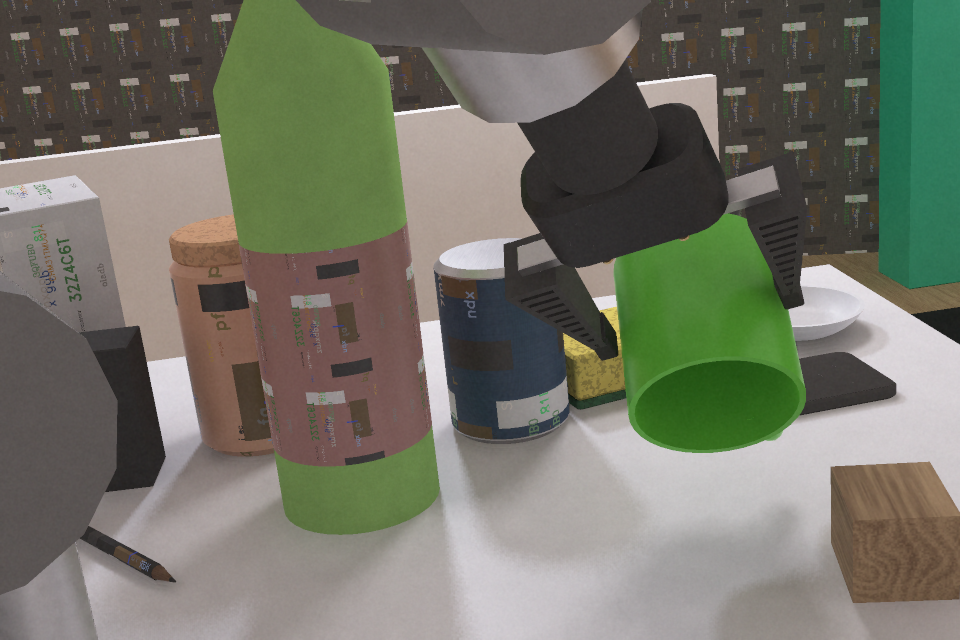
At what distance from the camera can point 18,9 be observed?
3.822 meters

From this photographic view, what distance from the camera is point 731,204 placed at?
501 mm

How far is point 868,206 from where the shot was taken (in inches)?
140.73

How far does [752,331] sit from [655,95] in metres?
0.740

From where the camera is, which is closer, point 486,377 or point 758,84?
point 486,377

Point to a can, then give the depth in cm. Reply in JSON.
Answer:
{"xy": [496, 351], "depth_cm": 69.7}

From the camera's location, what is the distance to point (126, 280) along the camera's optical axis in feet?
3.976

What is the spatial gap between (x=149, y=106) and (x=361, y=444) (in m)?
3.472

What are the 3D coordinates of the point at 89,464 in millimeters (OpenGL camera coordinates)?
(-120, -44, -367)

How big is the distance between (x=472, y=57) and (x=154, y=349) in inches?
35.81

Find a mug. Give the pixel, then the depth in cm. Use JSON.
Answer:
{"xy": [704, 322], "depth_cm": 53.8}

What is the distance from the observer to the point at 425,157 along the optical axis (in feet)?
4.000

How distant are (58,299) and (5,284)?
1.374 feet

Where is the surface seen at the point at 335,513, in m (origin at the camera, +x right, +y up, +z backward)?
(-0.076, -0.102, -0.630)

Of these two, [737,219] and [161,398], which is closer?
[737,219]

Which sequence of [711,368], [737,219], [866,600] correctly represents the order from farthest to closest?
[711,368] → [737,219] → [866,600]

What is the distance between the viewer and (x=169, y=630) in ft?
1.843

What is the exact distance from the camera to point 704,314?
0.541 m

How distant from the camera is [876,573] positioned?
20.52 inches
